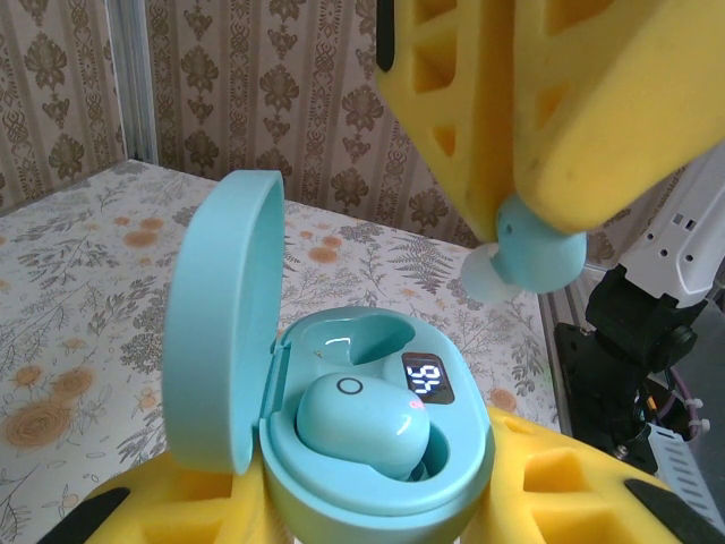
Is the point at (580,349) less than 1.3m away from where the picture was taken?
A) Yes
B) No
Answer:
A
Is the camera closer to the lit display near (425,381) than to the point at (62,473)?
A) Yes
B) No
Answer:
A
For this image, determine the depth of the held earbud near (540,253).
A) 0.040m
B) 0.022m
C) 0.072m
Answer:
C
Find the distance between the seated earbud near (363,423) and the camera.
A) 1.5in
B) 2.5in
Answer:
B
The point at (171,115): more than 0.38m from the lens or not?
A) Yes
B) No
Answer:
A
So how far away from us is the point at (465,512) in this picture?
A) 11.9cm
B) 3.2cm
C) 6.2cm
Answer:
C
